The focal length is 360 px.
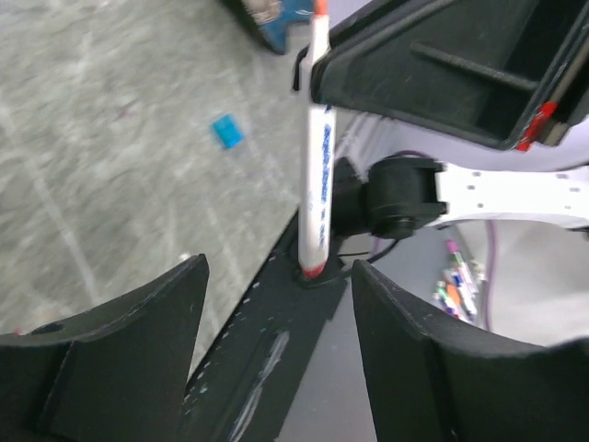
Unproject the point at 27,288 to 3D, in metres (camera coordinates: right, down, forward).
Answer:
(-0.181, 0.044, 0.243)

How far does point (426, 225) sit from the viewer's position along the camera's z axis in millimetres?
391

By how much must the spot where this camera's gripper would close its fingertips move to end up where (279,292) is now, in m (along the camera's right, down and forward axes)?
(-0.010, 0.059, 0.252)

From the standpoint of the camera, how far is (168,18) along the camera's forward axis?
365 millimetres

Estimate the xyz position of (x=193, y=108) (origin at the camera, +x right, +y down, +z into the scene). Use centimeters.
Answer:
(-10.2, -11.8, 36.7)

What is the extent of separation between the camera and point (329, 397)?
0.429 m

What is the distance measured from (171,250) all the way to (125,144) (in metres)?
0.101

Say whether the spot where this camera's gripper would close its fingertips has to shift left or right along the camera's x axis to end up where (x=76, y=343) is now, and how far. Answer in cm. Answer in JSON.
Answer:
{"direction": "left", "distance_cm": 3.2}

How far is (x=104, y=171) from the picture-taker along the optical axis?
0.292 meters

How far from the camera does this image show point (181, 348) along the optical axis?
0.384ft

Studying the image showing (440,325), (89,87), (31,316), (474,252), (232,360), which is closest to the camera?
(440,325)

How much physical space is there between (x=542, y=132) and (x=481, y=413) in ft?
0.407

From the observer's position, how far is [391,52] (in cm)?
11.3

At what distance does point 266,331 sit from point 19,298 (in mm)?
218

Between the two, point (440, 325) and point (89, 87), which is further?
point (89, 87)

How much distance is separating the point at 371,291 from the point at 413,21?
8.4 centimetres

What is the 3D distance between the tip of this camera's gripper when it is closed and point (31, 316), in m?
0.200

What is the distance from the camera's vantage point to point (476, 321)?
0.790 metres

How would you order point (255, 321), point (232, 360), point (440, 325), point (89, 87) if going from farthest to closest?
point (255, 321), point (232, 360), point (89, 87), point (440, 325)

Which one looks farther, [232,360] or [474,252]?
[474,252]

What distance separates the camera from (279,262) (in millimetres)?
410

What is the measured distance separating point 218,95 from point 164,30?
0.079 m

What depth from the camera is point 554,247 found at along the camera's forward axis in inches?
32.51

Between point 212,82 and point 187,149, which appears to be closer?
point 187,149

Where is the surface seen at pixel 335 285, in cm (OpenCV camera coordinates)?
(5.5, 8.2, 47.2)

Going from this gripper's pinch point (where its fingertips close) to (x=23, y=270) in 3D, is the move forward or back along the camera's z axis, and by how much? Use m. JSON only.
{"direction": "forward", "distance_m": 0.094}

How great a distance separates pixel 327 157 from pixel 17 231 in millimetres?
235
